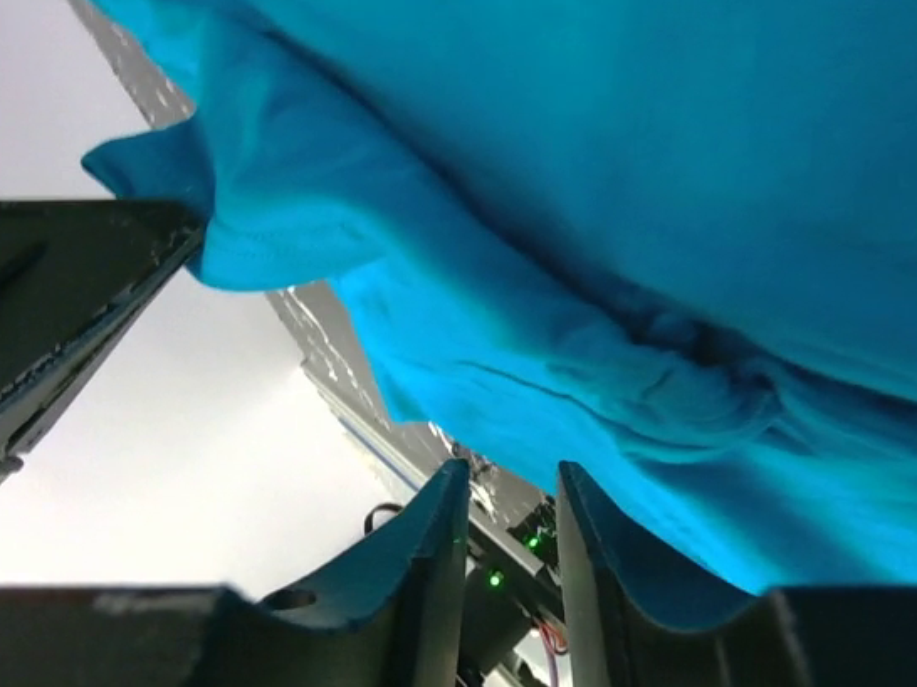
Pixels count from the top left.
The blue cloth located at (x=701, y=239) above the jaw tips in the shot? yes
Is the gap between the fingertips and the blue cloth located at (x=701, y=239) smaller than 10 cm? yes
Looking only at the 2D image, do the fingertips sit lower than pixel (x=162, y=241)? yes
